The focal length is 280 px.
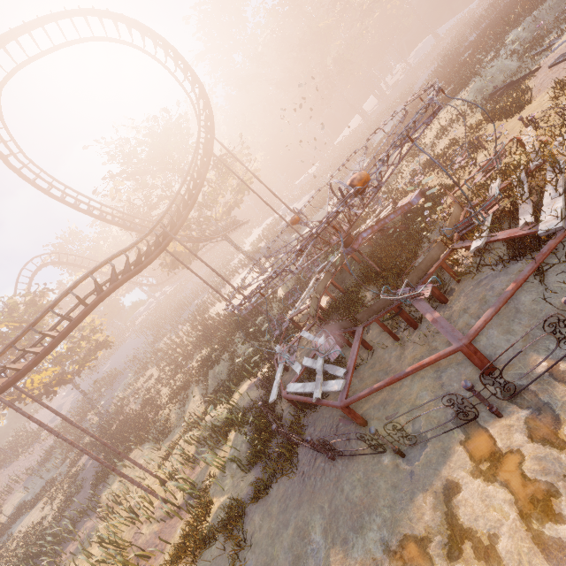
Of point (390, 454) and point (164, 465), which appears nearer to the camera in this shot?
point (390, 454)

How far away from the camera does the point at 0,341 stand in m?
26.0

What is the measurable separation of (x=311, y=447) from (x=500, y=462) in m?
4.86

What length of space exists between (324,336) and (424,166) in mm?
12900

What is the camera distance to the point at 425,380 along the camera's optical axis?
6641mm

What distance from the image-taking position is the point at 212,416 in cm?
1706

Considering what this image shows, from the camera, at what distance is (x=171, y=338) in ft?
124

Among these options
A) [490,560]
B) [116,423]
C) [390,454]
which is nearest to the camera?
[490,560]

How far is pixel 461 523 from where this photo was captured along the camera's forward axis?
4.31 metres

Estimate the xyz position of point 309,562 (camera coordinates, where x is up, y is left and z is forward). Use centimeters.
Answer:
(-571, -53, 577)

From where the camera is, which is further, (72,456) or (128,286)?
(128,286)

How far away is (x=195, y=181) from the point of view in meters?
19.1

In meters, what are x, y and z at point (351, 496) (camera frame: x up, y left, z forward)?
(-4.57, -1.47, 6.05)

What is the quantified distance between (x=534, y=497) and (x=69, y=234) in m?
82.4

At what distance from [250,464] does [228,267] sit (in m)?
43.5

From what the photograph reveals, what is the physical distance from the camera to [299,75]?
180ft

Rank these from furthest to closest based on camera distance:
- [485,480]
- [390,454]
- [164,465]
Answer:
[164,465]
[390,454]
[485,480]

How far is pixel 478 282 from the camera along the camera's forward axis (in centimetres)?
715

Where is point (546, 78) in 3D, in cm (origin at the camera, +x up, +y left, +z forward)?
(944, -1213, 1305)

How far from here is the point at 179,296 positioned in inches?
2299

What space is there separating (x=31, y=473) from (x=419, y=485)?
4580 cm

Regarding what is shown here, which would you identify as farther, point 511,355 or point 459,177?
point 459,177

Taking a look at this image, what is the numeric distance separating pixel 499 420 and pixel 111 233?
260 ft
